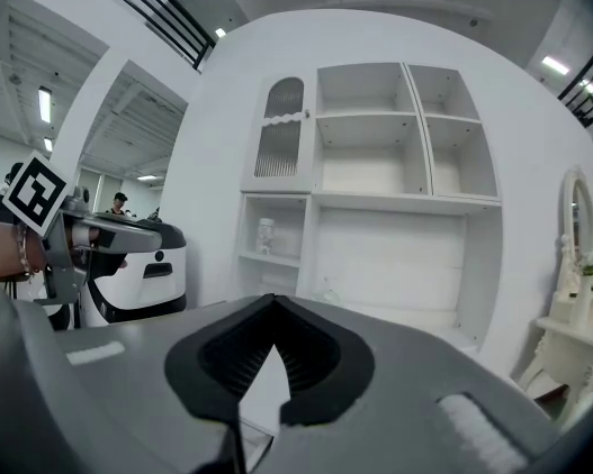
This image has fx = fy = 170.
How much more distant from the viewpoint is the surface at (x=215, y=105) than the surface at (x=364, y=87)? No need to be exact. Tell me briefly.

The surface at (x=215, y=105) is 16 inches farther back.

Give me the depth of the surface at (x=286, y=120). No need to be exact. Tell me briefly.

It's 23 inches away.

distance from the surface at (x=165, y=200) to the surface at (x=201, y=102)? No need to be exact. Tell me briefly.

Roughly 38 inches in a straight line.

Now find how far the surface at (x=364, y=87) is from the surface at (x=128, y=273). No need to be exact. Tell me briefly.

Around 55 inches, point to point.

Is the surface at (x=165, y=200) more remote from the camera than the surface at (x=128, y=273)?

yes

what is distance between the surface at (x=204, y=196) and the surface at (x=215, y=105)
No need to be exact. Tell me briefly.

Roughly 32 inches.

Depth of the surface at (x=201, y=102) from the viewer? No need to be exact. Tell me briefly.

Somewhere near 43 inches.

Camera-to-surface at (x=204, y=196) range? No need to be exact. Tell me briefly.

40 inches from the camera.

